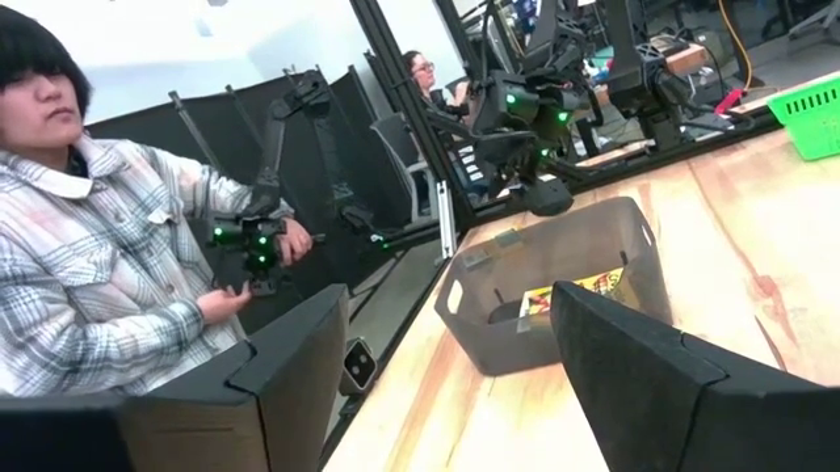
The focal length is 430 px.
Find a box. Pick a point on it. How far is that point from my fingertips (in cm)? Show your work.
Where the fingertips would meet: at (458, 310), depth ≈ 10.9 cm
Box: at (591, 247), depth ≈ 43.7 cm
Ahead = object depth - fingertip depth = 43.7 - 10.9 = 32.8 cm
Right of the fingertips ≈ 16.8 cm
Down from the fingertips ≈ -0.9 cm
Total distance = sqrt(ahead^2 + right^2 + down^2) = sqrt(32.8^2 + 16.8^2 + (-0.9)^2) = 36.9 cm
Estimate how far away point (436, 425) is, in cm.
36.3
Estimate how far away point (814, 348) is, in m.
0.266
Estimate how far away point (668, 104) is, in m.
0.620
